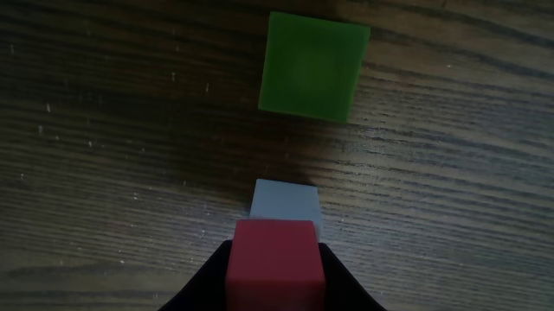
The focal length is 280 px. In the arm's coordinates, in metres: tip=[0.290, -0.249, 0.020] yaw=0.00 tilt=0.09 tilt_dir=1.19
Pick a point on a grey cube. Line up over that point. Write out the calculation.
Grey cube: pixel (287, 207)
Where the gripper would land: (273, 208)
Offset right in the picture ≈ 0.005 m
Offset up in the picture ≈ 0.012 m
Picture right, in the arm's axes = (cos(yaw), sin(yaw)) = (cos(0.00), sin(0.00)) = (1.000, 0.000)
Picture up, in the arm's axes = (-sin(yaw), cos(yaw)) = (0.000, 1.000)
Move = offset right × picture right + offset up × picture up = 0.005 × (1.000, 0.000) + 0.012 × (0.000, 1.000) = (0.005, 0.012) m
Target = tip + move = (0.290, -0.249) + (0.005, 0.012) = (0.295, -0.237) m
Length of the move = √(0.005² + 0.012²) = 0.013 m
Lined up to begin with (within 0.02 m)? 0.013 < 0.02, so yes
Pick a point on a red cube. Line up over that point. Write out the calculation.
Red cube: pixel (276, 257)
Where the gripper would land: (273, 208)
Offset right in the picture ≈ 0.002 m
Offset up in the picture ≈ 0.014 m, after correcting for the viewing angle (in raw pixels, the point is below the landing spot)
Picture right, in the arm's axes = (cos(yaw), sin(yaw)) = (cos(0.00), sin(0.00)) = (1.000, 0.000)
Picture up, in the arm's axes = (-sin(yaw), cos(yaw)) = (0.000, 1.000)
Move = offset right × picture right + offset up × picture up = 0.002 × (1.000, 0.000) + 0.014 × (0.000, 1.000) = (0.002, 0.014) m
Target = tip + move = (0.290, -0.249) + (0.002, 0.014) = (0.292, -0.235) m
Length of the move = √(0.002² + 0.014²) = 0.014 m
Lined up to begin with (within 0.02 m)? 0.014 < 0.02, so yes
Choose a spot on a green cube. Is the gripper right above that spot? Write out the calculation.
Green cube: pixel (313, 64)
Where the gripper would land: (273, 208)
Offset right in the picture ≈ 0.011 m
Offset up in the picture ≈ 0.064 m
Picture right, in the arm's axes = (cos(yaw), sin(yaw)) = (cos(0.00), sin(0.00)) = (1.000, 0.000)
Picture up, in the arm's axes = (-sin(yaw), cos(yaw)) = (0.000, 1.000)
Move = offset right × picture right + offset up × picture up = 0.011 × (1.000, 0.000) + 0.064 × (0.000, 1.000) = (0.011, 0.064) m
Target = tip + move = (0.290, -0.249) + (0.011, 0.064) = (0.301, -0.185) m
Length of the move = √(0.011² + 0.064²) = 0.065 m
Lined up (within 0.02 m)? 0.065 ≥ 0.02, so no
